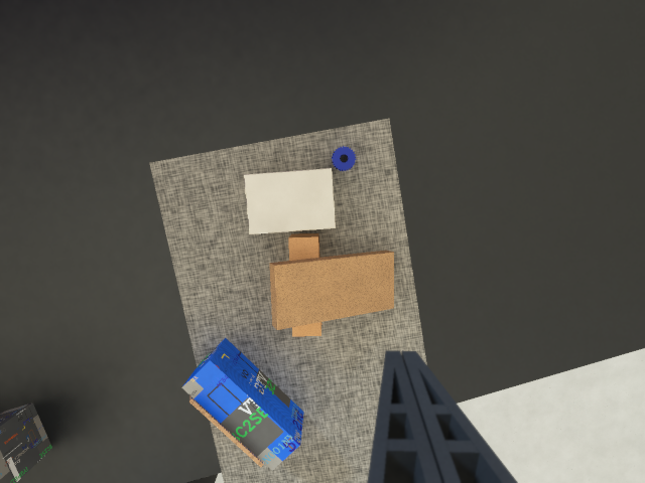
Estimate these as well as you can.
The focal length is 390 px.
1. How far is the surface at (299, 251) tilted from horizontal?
Roughly 0 degrees
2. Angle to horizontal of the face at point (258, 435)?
Roughly 0 degrees
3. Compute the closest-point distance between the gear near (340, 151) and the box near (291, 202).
Roughly 0.4 cm
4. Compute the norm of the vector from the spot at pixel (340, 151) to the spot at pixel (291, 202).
Roughly 7.6 cm
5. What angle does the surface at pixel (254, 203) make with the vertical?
Roughly 90 degrees
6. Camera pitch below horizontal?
Roughly 83 degrees
